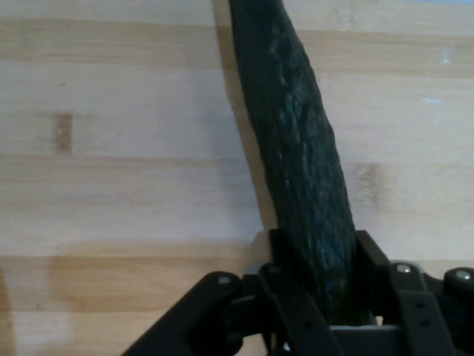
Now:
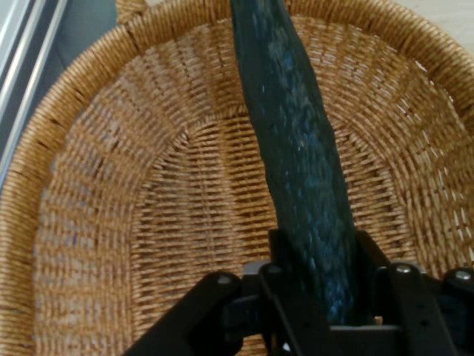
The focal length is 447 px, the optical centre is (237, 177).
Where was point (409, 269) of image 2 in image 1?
on the gripper
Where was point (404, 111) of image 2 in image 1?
out of view
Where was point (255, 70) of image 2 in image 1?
moved
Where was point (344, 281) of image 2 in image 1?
moved
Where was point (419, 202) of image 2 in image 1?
out of view
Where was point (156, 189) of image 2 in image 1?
out of view
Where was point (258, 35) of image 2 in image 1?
moved
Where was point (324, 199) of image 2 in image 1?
moved
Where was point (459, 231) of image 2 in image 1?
out of view
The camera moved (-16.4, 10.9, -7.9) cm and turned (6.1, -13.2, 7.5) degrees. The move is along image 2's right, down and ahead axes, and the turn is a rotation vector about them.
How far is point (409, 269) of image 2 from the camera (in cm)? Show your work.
Match in image 1: it moves with the camera, so can't triangulate
Depth by eye ≈ 13.0 cm
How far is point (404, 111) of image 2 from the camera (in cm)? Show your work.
Match in image 1: out of view, so can't triangulate
Depth by eye ≈ 26.8 cm
